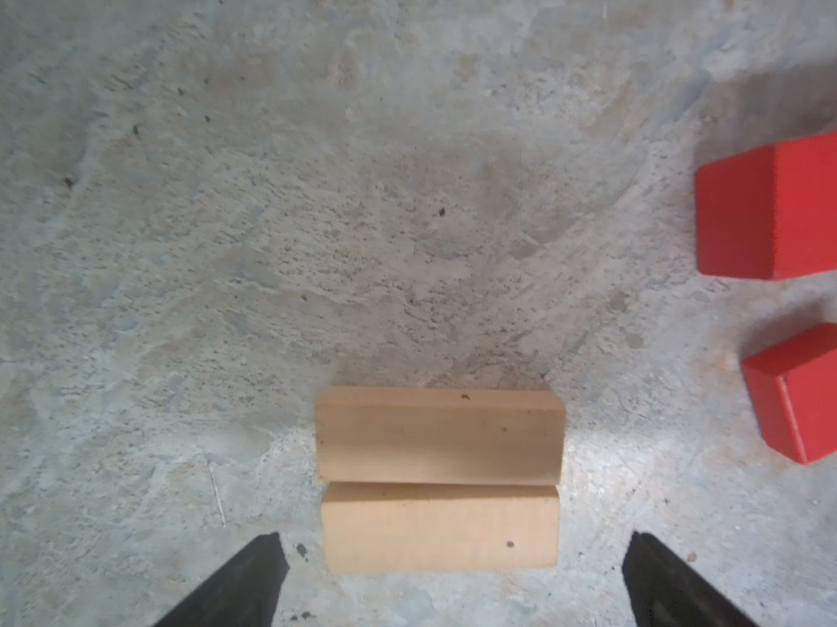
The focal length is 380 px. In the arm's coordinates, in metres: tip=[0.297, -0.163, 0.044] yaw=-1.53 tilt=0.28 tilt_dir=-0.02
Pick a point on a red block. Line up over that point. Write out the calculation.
Red block: pixel (817, 385)
Where the gripper would land: (453, 495)
Gap right in the picture ≈ 0.105 m
Gap up in the picture ≈ 0.034 m
Picture right, in the arm's axes = (cos(yaw), sin(yaw)) = (cos(-1.53), sin(-1.53)) = (0.041, -0.999)
Picture up, in the arm's axes = (-sin(yaw), cos(yaw)) = (0.999, 0.041)
Move = gap right * picture right + gap up * picture up = 0.105 * (0.041, -0.999) + 0.034 * (0.999, 0.041) = (0.038, -0.104) m
Goal = tip + move = (0.297, -0.163) + (0.038, -0.104) = (0.335, -0.267) m
Length of the move = sqrt(0.038^2 + (-0.104)^2) = 0.111 m
Lined up to begin with (within 0.02 m)? 0.111 >= 0.02, so no
